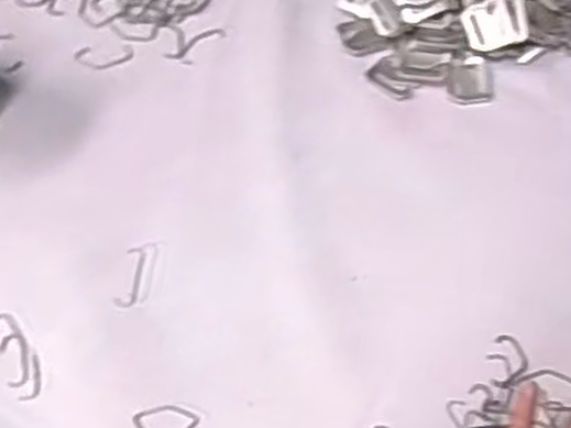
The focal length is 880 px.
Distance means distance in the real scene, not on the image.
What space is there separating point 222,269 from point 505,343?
189 mm

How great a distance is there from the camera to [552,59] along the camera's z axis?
664 mm

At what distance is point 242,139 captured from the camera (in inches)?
25.54

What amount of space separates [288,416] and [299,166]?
0.18 m

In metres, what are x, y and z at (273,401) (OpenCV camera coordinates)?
(-0.004, 0.112, 0.545)

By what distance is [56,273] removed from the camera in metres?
0.61

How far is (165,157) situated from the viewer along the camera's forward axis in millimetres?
648

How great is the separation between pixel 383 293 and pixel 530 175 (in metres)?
0.14

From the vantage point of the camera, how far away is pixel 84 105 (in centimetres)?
68.7

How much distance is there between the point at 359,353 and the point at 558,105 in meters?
0.25

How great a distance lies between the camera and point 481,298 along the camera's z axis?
0.56m

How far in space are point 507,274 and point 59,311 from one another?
28.4cm

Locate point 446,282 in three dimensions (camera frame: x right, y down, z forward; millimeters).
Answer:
(107, 45, 574)

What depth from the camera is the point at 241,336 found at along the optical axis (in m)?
0.57

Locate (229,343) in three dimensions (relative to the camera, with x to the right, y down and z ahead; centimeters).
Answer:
(-3.1, 7.9, 56.4)

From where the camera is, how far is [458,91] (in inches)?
25.80

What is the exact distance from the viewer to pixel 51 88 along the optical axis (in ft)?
2.29

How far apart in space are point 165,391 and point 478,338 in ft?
0.63
